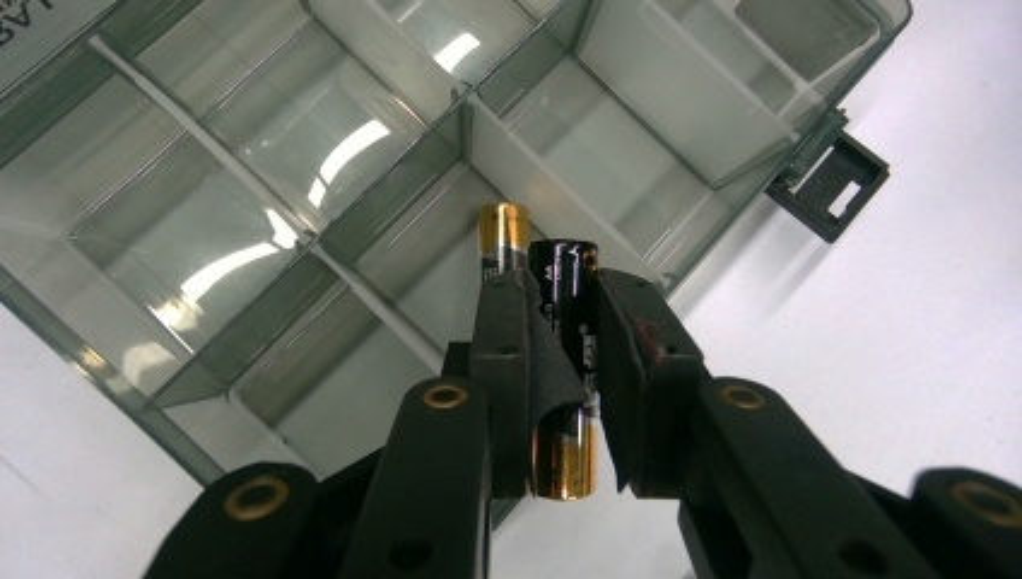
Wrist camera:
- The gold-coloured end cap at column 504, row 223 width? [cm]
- 1.3 centimeters.
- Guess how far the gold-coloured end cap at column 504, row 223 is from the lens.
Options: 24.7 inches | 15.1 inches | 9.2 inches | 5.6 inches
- 5.6 inches
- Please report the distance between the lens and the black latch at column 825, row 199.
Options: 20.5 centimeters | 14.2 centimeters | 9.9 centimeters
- 14.2 centimeters
